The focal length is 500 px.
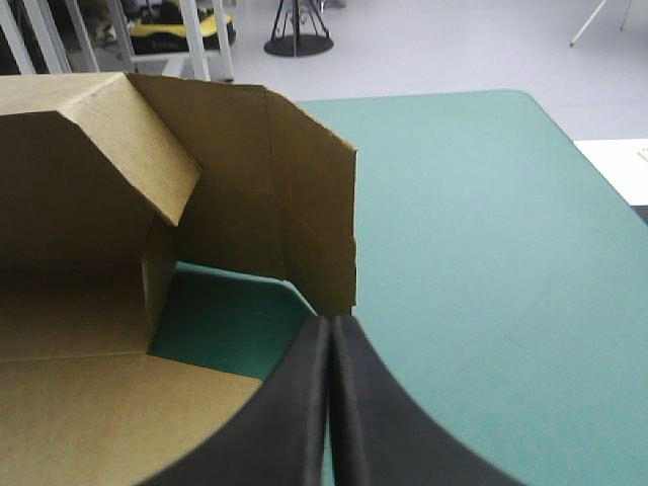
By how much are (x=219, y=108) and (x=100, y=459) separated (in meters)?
0.23

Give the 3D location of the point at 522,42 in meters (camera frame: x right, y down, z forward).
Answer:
(1.166, -1.036, 2.942)

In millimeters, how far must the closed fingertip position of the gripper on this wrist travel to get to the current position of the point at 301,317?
279

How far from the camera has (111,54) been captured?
2.69 m

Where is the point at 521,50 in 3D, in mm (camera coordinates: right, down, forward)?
(1118, -952, 2834)

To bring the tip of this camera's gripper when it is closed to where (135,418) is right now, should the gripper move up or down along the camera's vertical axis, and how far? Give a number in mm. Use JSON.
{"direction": "down", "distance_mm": 96}

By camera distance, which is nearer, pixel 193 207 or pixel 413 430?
pixel 413 430

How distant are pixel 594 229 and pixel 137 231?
16.39 inches

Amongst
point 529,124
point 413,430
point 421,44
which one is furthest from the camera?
point 421,44

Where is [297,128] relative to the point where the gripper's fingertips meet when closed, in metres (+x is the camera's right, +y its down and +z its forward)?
(-0.017, -0.086, 0.173)

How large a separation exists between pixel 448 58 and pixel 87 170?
268.2cm

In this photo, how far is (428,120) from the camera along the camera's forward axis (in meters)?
0.67

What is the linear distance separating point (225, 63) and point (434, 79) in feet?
3.46

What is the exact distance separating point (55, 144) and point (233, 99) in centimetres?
13.1

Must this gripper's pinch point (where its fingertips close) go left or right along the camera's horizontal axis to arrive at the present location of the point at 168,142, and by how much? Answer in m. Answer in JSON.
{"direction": "left", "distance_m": 0.103}

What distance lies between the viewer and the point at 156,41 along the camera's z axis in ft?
8.27

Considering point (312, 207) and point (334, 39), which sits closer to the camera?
point (312, 207)

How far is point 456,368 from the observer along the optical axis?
0.36m

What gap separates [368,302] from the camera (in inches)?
16.09

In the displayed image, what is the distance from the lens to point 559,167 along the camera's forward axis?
56.8cm

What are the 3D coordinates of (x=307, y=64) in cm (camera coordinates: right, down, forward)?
(-8.6, -85.4, 275.7)

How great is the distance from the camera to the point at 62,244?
1.365ft

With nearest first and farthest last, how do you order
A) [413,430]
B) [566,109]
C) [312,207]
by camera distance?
[413,430] → [312,207] → [566,109]

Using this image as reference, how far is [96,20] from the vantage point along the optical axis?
2.73 m

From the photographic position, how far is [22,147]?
342mm

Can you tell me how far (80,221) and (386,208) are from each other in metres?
0.28

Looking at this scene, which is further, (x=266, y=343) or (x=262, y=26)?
(x=262, y=26)
